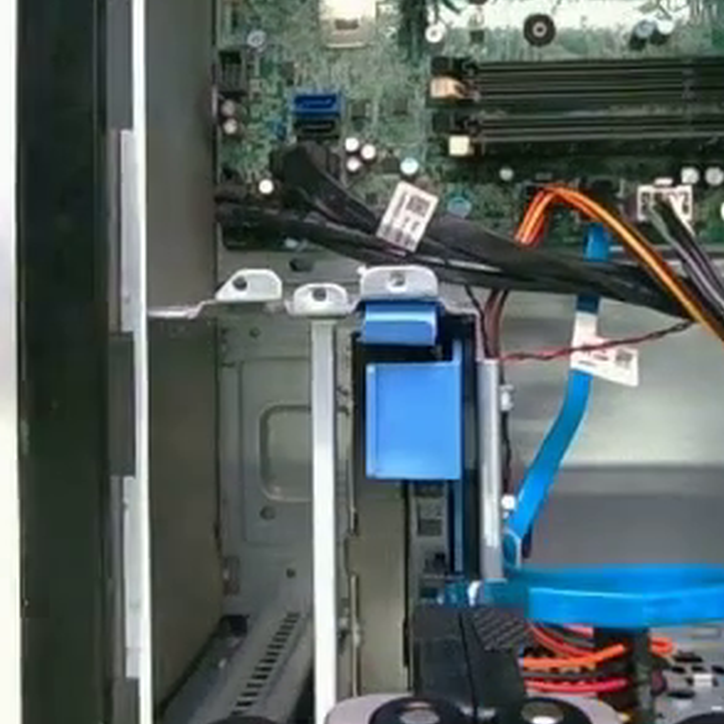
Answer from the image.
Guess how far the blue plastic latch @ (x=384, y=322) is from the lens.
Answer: ~21.7 cm
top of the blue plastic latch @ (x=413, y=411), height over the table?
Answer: ~15.7 cm
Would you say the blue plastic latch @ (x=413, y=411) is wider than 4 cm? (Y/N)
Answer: N
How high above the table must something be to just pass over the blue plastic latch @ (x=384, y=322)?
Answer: ~16.3 cm
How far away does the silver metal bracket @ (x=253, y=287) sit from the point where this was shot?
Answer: ~22.3 cm
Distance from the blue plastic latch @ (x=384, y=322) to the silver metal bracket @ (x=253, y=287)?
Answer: ~3.1 cm
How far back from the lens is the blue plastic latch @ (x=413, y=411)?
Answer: ~22.2 cm
